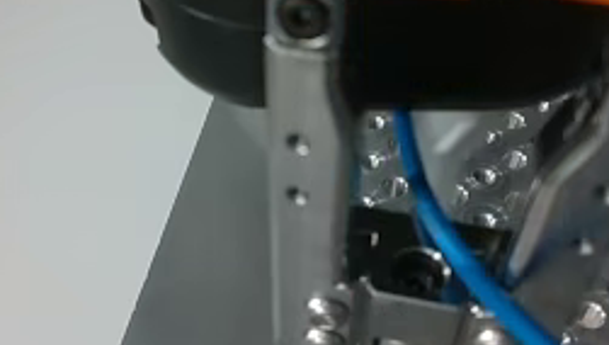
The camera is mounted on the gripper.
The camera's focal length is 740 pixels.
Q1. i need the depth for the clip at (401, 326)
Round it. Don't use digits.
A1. Eight centimetres.

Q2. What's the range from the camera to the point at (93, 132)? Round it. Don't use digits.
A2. Twenty-eight centimetres.

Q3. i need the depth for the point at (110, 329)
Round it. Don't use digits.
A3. Twenty-two centimetres.

